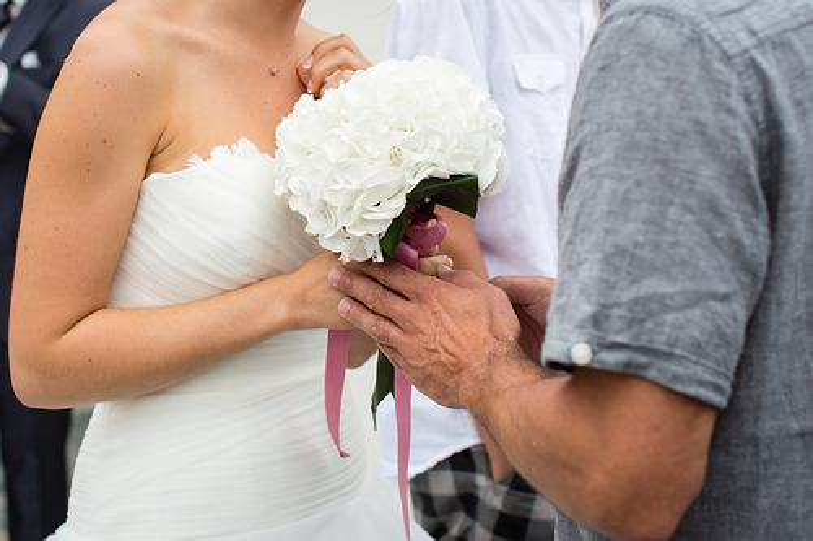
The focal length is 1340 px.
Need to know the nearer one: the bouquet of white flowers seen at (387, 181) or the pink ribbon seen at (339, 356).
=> bouquet of white flowers
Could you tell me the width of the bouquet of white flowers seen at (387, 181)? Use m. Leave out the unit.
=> 0.19
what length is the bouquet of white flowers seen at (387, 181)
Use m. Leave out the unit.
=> 0.34
